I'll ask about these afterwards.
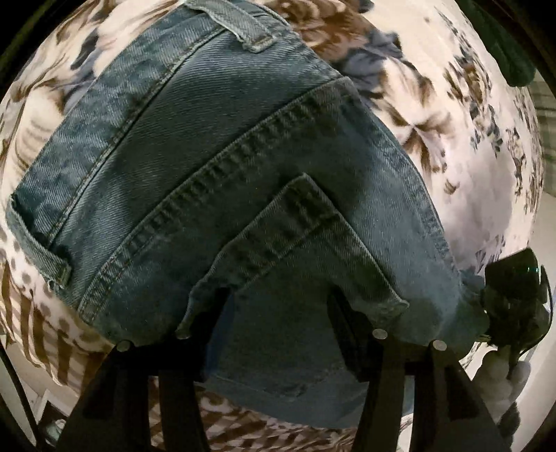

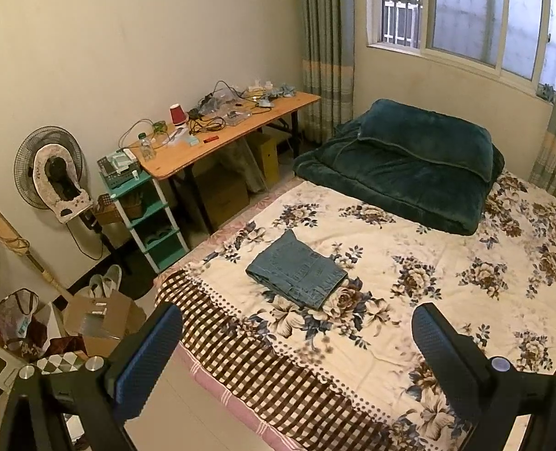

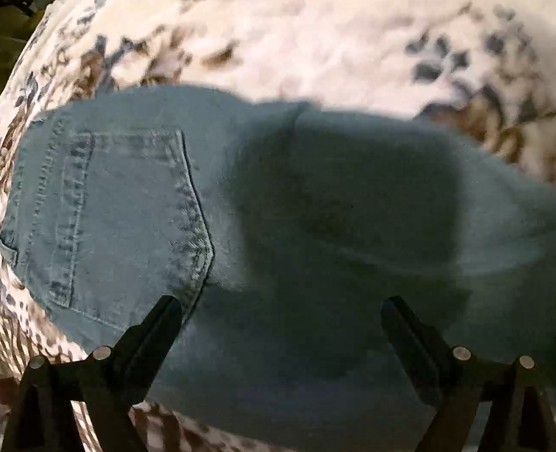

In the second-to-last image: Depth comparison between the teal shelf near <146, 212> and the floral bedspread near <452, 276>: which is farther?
When the teal shelf near <146, 212> and the floral bedspread near <452, 276> are compared by camera distance, the farther is the teal shelf.
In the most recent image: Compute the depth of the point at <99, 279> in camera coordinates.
The distance from the camera to the point at <99, 279> is 17.2 cm.
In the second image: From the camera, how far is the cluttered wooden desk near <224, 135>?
The distance from the camera to the cluttered wooden desk near <224, 135> is 135.2 cm.
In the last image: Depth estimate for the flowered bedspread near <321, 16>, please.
The flowered bedspread near <321, 16> has a depth from the camera of 16.0 cm.
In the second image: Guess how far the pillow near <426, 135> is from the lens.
From where the picture was taken, the pillow near <426, 135> is about 110.6 cm away.
